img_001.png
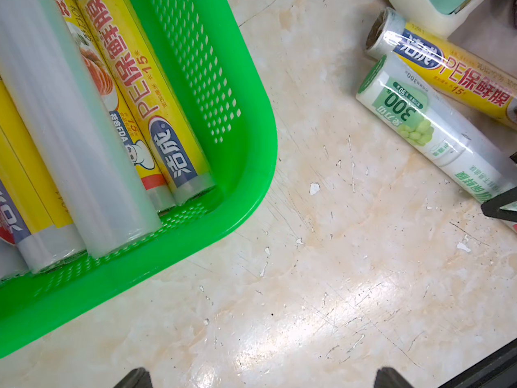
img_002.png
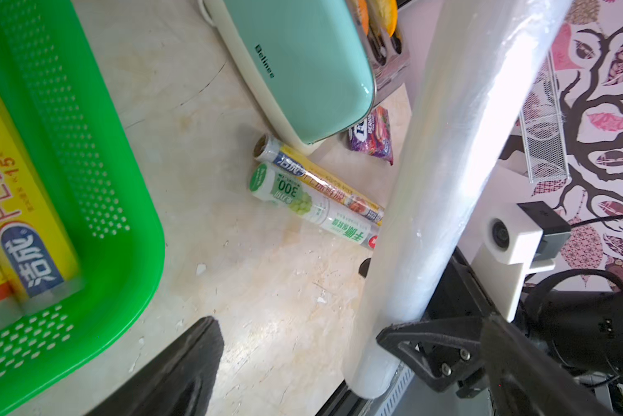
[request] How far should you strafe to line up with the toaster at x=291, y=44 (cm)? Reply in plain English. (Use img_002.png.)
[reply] The side-to-side move that centers the gripper on the toaster at x=291, y=44 is 7.2 cm to the left.
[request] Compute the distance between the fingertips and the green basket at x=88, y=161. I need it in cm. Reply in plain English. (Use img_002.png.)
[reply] From the end effector fingertips to the green basket at x=88, y=161 it is 25.8 cm.
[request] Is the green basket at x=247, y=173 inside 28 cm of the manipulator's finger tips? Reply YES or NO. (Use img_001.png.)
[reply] YES
